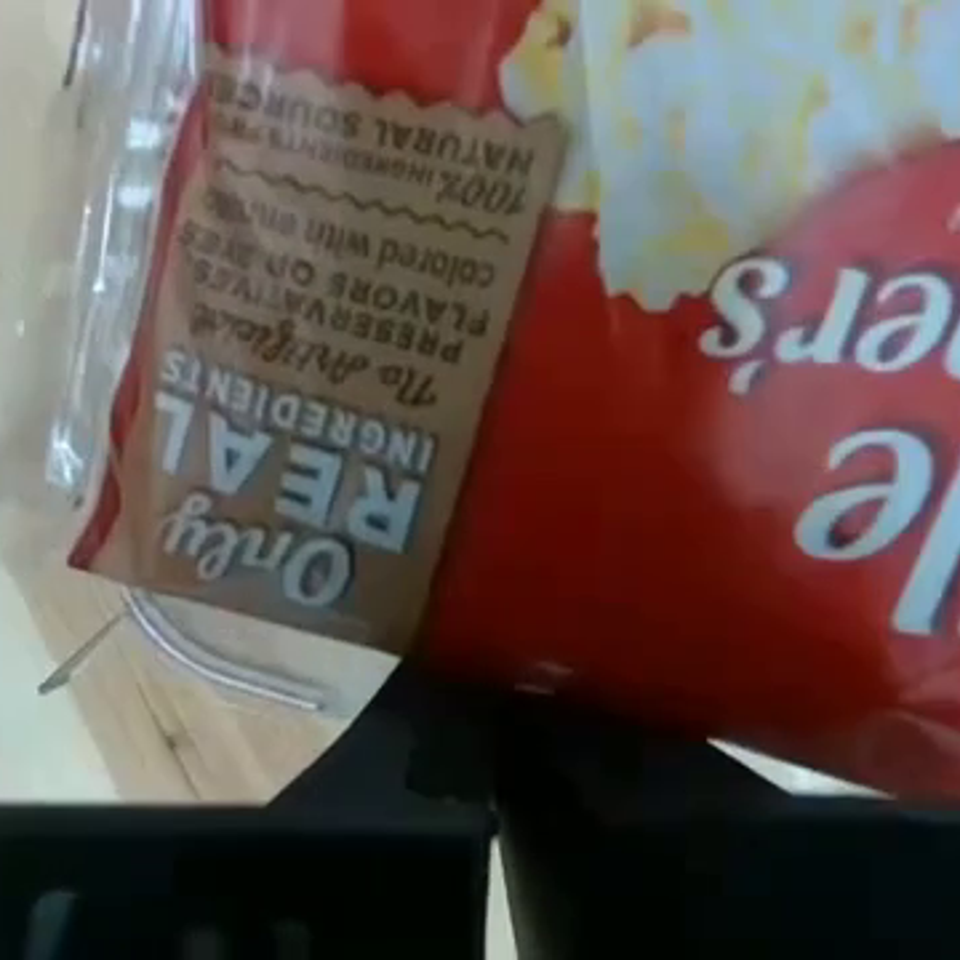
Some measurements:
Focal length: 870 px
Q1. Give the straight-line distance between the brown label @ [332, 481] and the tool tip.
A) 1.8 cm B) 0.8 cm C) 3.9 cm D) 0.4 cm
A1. C

